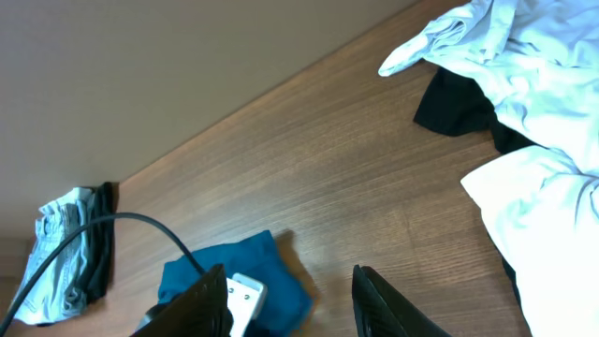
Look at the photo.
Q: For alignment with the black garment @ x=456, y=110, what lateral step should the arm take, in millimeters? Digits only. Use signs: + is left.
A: -192
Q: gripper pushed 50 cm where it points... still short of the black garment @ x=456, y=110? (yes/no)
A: No
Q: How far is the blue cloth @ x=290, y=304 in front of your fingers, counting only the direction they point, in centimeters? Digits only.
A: 21.4
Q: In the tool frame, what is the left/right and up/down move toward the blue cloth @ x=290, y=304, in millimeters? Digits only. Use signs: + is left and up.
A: (9, -255)
